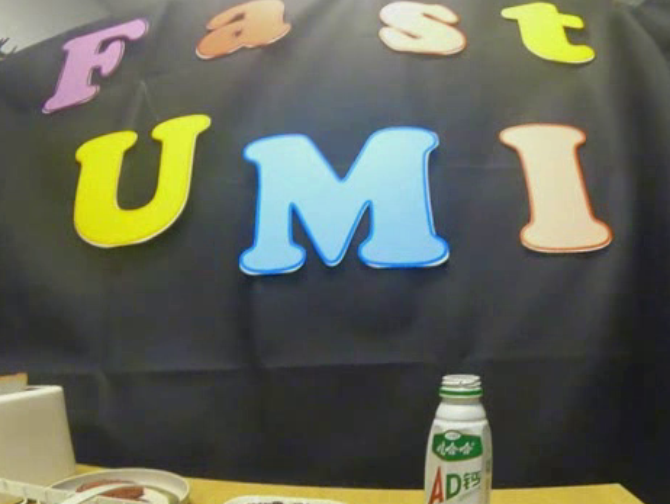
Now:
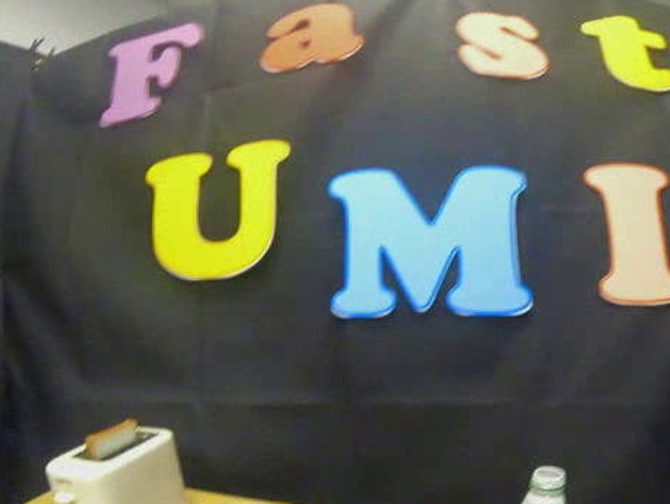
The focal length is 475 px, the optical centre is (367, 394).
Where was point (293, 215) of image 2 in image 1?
[208, 180]
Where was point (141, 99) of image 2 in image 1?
[82, 87]
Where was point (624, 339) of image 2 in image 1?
[550, 289]
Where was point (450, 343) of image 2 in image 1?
[363, 298]
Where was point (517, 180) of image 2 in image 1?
[430, 138]
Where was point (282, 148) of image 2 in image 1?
[203, 121]
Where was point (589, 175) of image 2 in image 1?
[504, 134]
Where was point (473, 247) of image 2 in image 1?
[385, 200]
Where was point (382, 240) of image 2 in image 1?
[292, 198]
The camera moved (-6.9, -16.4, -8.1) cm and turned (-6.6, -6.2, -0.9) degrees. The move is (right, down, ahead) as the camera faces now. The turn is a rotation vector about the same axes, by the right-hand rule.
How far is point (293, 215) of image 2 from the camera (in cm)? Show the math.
In image 1: (208, 180)
Lens distortion: too large to triangulate
Depth by eye ≈ 80.1 cm
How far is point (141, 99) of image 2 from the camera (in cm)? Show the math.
In image 1: (82, 87)
Lens distortion: too large to triangulate
Depth by eye ≈ 76.9 cm
